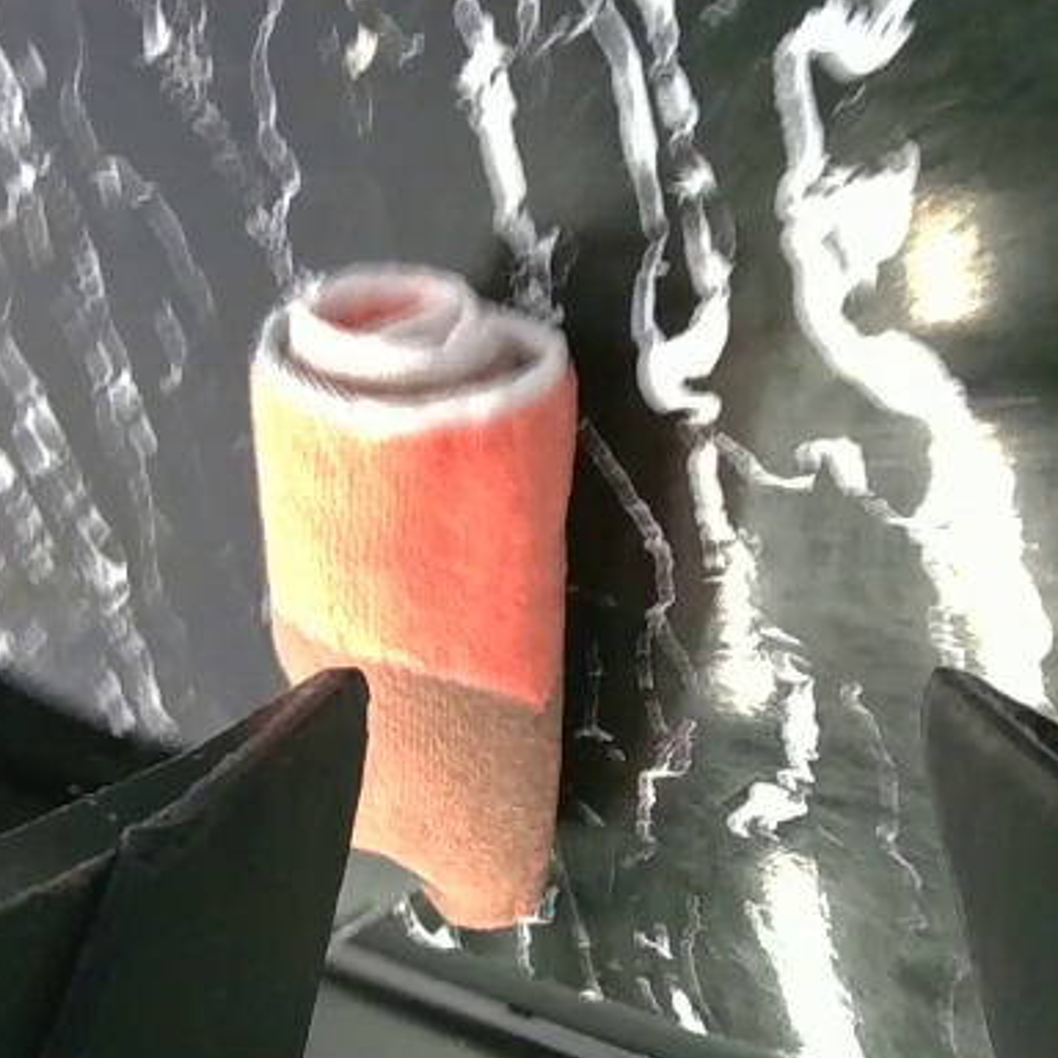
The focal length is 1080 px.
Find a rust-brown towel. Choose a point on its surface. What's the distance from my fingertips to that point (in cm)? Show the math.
Where the fingertips would meet: pixel (642, 692), depth ≈ 14.9 cm
Rust-brown towel: pixel (414, 409), depth ≈ 18.7 cm
Ahead = object depth − fingertip depth = 18.7 − 14.9 = 3.8 cm
Right of the fingertips ≈ -4.0 cm
Down from the fingertips ≈ -4.4 cm
Total distance = √(ahead² + right² + down²) = √(3.8² + (-4.0)² + (-4.4)²) = 7.1 cm
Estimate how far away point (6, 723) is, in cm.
25.7
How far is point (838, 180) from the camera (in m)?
0.18
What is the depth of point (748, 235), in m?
0.19
